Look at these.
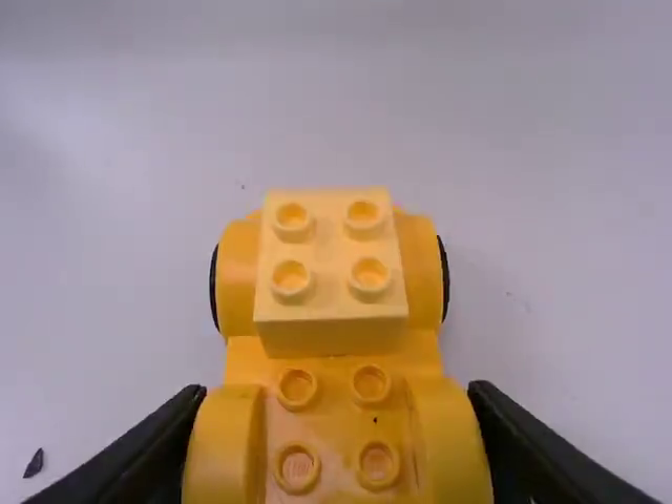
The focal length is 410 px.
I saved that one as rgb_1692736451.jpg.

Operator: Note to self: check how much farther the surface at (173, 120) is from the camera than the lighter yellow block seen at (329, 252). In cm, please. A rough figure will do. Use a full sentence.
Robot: Seen from the camera, the surface at (173, 120) lies further off than the lighter yellow block seen at (329, 252) by about 10cm.
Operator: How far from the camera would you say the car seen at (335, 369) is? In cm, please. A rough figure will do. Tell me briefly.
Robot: The depth at the car seen at (335, 369) is 9cm.
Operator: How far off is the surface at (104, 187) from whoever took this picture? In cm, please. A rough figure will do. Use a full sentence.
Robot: In camera coordinates, the surface at (104, 187) has a depth of 17cm.
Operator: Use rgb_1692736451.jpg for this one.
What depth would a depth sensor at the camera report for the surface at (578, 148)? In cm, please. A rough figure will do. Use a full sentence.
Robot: The distance from the camera to the surface at (578, 148) is 17cm.
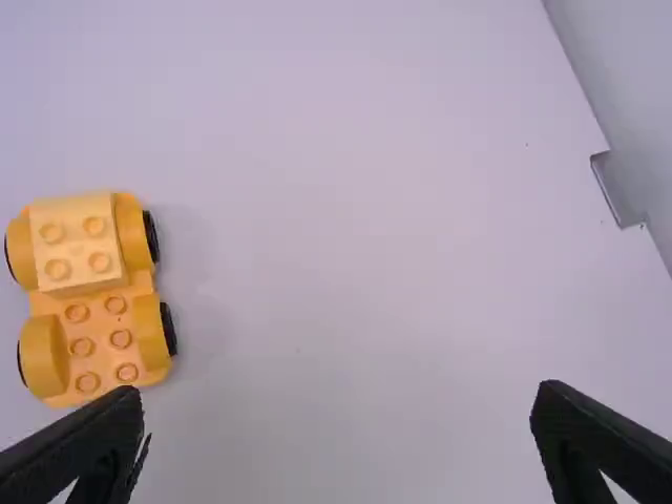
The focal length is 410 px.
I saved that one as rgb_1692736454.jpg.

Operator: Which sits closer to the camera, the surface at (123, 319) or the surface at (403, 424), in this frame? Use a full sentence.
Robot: Of the two, the surface at (123, 319) and the surface at (403, 424), the one nearest the camera is the surface at (123, 319).
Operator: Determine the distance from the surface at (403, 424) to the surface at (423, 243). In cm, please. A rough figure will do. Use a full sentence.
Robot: From the surface at (403, 424) to the surface at (423, 243) it is 11cm.
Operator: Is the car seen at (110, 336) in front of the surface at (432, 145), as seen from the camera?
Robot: Yes.
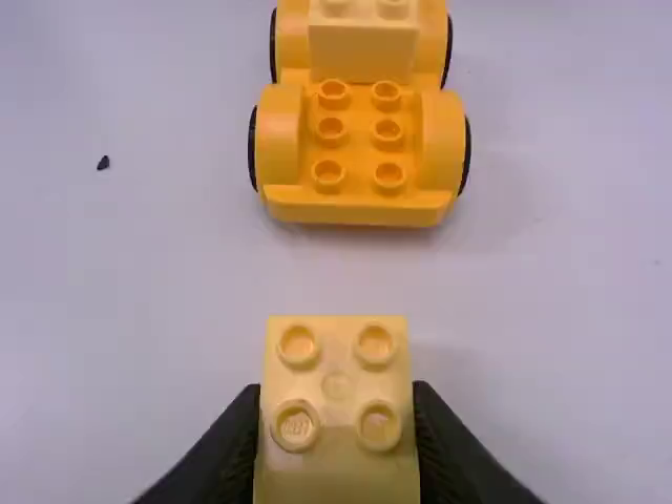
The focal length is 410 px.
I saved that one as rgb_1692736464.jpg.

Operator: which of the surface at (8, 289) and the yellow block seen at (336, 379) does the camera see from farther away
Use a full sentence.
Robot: Of the surface at (8, 289) and the yellow block seen at (336, 379), the one sitting further away is the surface at (8, 289).
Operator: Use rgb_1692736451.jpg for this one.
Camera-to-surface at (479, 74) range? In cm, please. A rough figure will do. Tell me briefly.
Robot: Measured from the camera, the surface at (479, 74) is 20cm away.
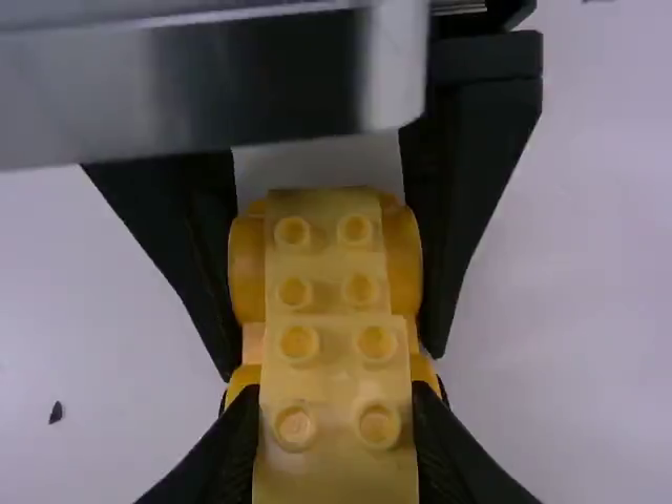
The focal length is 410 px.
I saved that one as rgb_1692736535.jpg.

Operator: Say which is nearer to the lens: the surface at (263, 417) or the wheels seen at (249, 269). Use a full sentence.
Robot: Weighing the surface at (263, 417) against the wheels seen at (249, 269) for camera distance, the nearer is the surface at (263, 417).
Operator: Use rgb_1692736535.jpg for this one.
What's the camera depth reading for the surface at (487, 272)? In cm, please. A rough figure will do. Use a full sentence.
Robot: By my estimate, the surface at (487, 272) is 15cm from the camera.
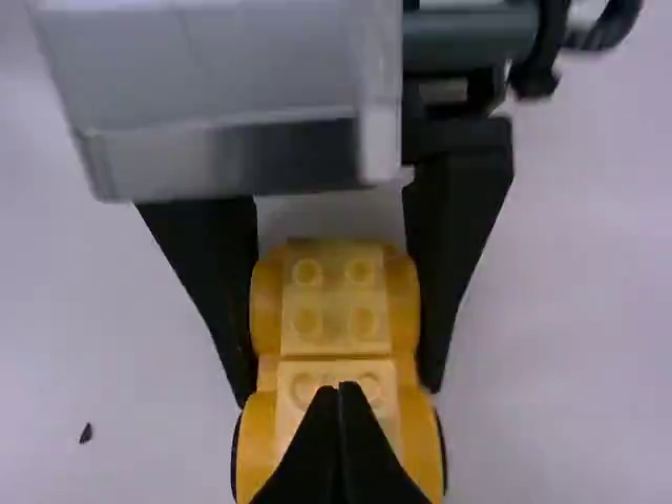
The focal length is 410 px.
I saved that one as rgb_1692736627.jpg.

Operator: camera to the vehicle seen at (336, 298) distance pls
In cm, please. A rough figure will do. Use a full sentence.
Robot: The vehicle seen at (336, 298) appears at a camera distance of 13cm.
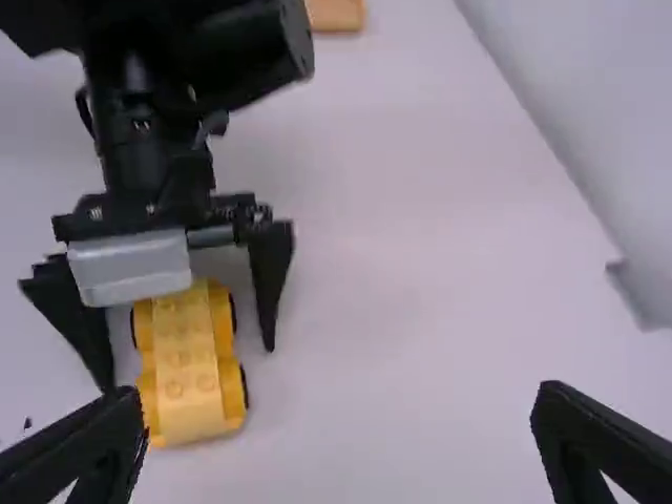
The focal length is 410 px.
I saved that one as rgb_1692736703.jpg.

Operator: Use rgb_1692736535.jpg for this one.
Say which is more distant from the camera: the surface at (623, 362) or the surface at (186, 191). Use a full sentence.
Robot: When the surface at (623, 362) and the surface at (186, 191) are compared by camera distance, the farther is the surface at (623, 362).
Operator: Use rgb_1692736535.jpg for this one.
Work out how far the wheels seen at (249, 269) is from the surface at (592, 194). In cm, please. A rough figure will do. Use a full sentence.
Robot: A straight line from the wheels seen at (249, 269) to the surface at (592, 194) would be 14cm long.
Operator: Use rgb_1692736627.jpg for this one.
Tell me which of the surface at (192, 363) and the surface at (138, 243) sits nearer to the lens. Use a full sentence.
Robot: From the camera's viewpoint, the closer of the surface at (192, 363) and the surface at (138, 243) is the surface at (192, 363).
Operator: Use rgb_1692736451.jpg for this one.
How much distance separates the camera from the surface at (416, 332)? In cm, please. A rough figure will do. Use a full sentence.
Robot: The range from the camera to the surface at (416, 332) is 9cm.
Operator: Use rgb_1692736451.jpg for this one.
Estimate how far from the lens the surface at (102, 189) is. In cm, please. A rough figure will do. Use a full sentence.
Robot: The range from the camera to the surface at (102, 189) is 16cm.
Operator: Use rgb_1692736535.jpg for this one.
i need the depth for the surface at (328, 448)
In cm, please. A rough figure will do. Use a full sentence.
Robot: The surface at (328, 448) has a depth from the camera of 8cm.
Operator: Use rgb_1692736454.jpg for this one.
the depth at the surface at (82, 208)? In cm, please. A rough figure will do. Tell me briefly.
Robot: The surface at (82, 208) sits 18cm from the camera.
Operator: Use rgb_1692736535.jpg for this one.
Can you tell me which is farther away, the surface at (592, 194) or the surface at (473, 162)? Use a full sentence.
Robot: Of the pair the surface at (592, 194) and the surface at (473, 162), the one farther out is the surface at (592, 194).
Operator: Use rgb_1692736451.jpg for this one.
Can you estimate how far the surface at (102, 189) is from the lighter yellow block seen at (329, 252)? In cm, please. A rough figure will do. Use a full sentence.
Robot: The lighter yellow block seen at (329, 252) and the surface at (102, 189) are 12cm apart.
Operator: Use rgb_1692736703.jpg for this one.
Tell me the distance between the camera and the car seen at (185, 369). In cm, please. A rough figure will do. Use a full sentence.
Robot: The car seen at (185, 369) lies at roughly 23cm from the camera.
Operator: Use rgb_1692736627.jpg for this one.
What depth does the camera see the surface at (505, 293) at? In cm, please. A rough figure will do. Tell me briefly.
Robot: The camera is separated from the surface at (505, 293) by 17cm.
